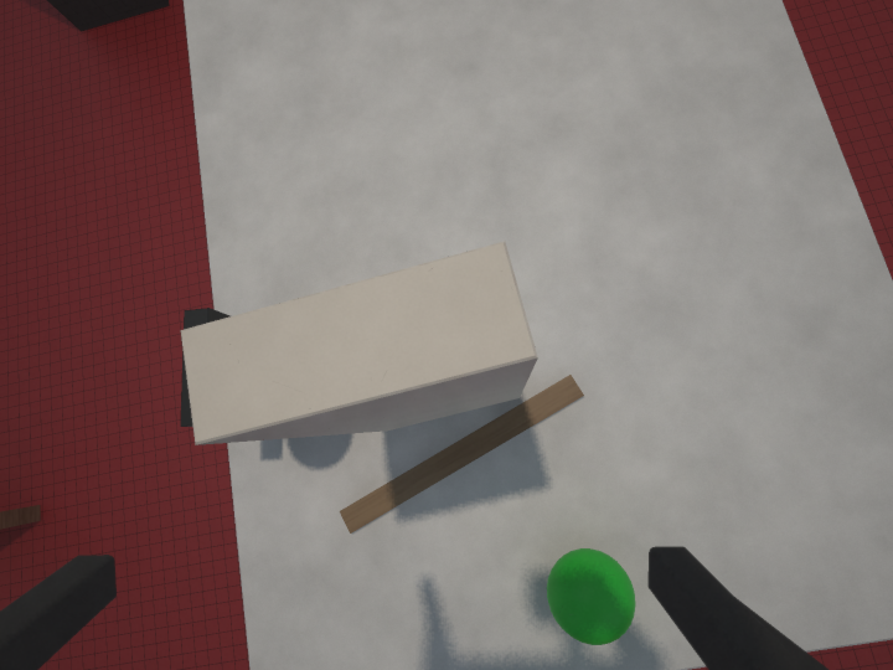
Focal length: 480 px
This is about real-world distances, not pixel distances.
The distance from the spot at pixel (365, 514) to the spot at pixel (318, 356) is 26.4 centimeters.
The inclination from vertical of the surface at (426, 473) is 90°.
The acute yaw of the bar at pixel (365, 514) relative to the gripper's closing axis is 30°.
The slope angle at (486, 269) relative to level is 0°.
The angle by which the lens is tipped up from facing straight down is 12°.
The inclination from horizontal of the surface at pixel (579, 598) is 24°.
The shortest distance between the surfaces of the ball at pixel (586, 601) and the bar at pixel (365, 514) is 8.7 centimeters.
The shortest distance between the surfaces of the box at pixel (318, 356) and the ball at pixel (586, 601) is 11.0 centimeters.
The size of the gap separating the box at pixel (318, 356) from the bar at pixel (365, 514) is 0.4 centimeters.
